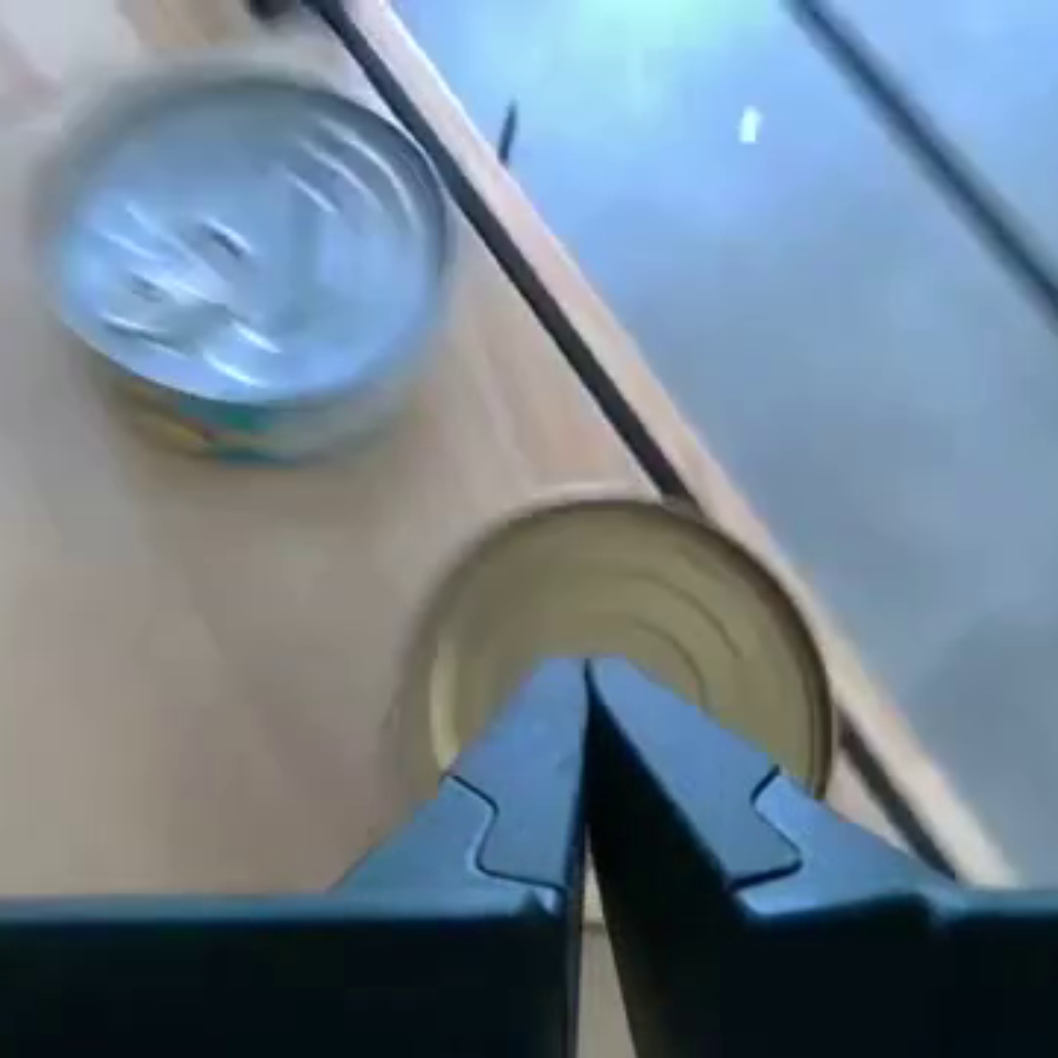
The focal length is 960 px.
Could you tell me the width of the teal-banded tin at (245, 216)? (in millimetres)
86 mm.
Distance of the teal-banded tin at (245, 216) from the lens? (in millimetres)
201 mm.
